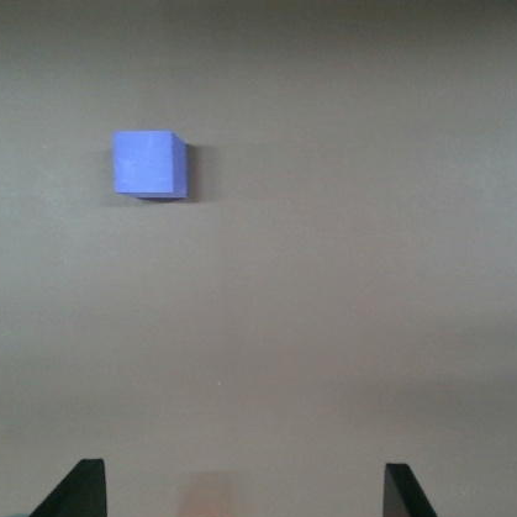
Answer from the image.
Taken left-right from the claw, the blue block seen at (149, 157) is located 11.6 cm to the left.
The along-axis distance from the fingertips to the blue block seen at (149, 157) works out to 33.0 cm.
